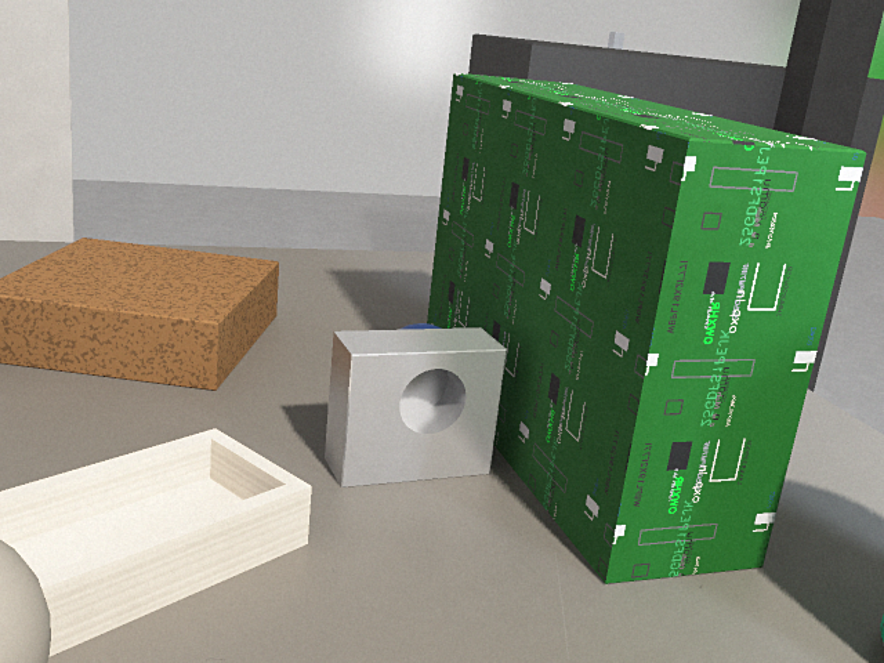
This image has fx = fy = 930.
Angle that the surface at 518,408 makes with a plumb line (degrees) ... 0
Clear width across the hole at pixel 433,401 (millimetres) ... 27
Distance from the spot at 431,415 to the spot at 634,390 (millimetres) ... 105
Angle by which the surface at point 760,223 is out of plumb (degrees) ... 0
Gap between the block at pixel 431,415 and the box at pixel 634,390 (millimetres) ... 11
